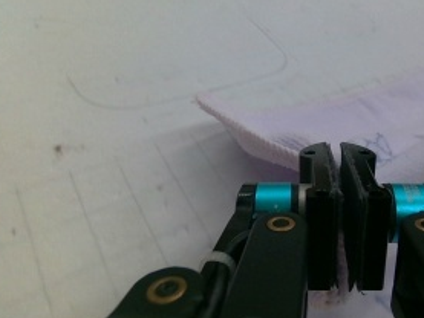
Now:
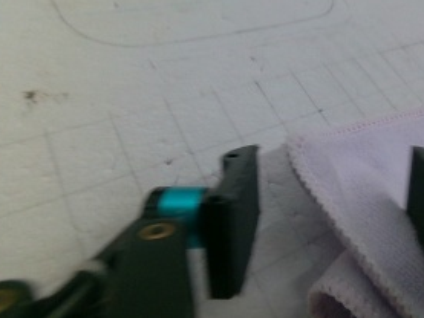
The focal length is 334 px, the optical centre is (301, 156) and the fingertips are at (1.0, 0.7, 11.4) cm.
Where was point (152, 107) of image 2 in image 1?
[146, 150]
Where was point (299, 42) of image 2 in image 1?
[258, 94]
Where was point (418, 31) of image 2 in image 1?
[357, 76]
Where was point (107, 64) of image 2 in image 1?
[112, 123]
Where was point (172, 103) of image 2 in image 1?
[161, 146]
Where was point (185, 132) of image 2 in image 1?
[172, 166]
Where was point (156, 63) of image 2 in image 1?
[148, 119]
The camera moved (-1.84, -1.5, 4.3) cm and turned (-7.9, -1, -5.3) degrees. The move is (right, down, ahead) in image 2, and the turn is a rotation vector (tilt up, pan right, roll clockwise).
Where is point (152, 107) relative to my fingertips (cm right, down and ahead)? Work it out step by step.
In image 1: (146, 150)
Lens distortion: small
Corrected for the turn = (146, 150) rotated by (7.9, 1, 5.3) degrees = (154, 90)
Shift in y = 90 - 107 = -17 px
Pixels from centre = 90 - 156 = -66 px
Depth = (focal length * move down - pixels from centre * move ahead) / shift = (334 * (-1.5) - (-66) * 4.3) / (-17) = (-501 - (-283.8)) / (-17) = -217.2 / (-17) = 12.8 cm
Right of the camera = (x - centre x) * depth / focal length = (152 - 301) * 12.8 / 334 = -5.7 cm
Down from the camera = (y - centre y) * depth / focal length = (107 - 156) * 12.8 / 334 = -1.9 cm
From the fingertips = (right, down, depth) - fingertips = (-5.7, -1.9, 12.8) - (1.0, 0.7, 11.4) = (-6.7, -2.6, 1.4) cm
Between the fingers? no
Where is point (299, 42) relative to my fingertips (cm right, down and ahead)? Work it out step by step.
In image 1: (258, 94)
Lens distortion: small
Corrected for the turn = (258, 94) rotated by (7.9, 1, 5.3) degrees = (271, 41)
Shift in x = 271 - 299 = -28 px
Pixels from centre = 271 - 301 = -30 px
Depth = (focal length * move right - pixels from centre * move ahead) / shift = (334 * (-1.84) - (-30) * 4.3) / (-28) = (-614.56 - (-129)) / (-28) = -485.56 / (-28) = 17.3 cm
Right of the camera = (x - centre x) * depth / focal length = (299 - 301) * 17.3 / 334 = -0.1 cm
Down from the camera = (y - centre y) * depth / focal length = (42 - 156) * 17.3 / 334 = -5.9 cm
From the fingertips = (right, down, depth) - fingertips = (-0.1, -5.9, 17.3) - (1.0, 0.7, 11.4) = (-1.1, -6.6, 5.9) cm
Between the fingers? no
